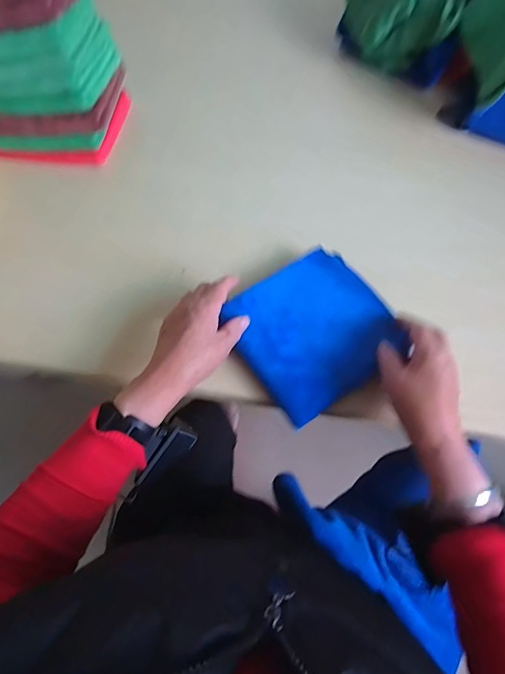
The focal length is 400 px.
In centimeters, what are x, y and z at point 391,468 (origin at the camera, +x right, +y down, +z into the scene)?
(21.0, 19.8, 58.8)

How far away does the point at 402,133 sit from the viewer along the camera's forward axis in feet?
2.369

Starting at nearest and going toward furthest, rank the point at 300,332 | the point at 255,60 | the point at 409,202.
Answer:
the point at 300,332 → the point at 409,202 → the point at 255,60

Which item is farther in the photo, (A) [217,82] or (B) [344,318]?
(A) [217,82]

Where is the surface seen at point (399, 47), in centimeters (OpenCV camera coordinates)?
(24.3, -47.2, 67.2)

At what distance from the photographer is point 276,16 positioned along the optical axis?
127.4 cm

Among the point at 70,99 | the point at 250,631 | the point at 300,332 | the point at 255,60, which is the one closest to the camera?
the point at 250,631

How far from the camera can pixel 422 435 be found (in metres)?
0.335

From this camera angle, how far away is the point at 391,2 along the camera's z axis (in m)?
0.640

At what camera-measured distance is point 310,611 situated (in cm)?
21.4

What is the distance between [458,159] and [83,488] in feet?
2.438

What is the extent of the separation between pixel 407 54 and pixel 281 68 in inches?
31.47

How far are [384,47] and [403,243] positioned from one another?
0.319m

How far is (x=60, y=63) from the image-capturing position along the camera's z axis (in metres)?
0.526

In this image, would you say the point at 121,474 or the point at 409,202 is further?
the point at 409,202

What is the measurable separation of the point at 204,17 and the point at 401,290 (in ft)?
3.550

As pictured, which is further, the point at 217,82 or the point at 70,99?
the point at 217,82

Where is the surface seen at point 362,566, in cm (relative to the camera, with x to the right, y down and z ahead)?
(12.7, 26.6, 44.9)

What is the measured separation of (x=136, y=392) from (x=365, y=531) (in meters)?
0.342

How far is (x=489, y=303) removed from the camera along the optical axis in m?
0.692

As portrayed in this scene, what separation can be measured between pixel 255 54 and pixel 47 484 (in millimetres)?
1448

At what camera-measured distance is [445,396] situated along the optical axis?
34.5 centimetres

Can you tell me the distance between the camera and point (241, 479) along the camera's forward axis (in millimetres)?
1188
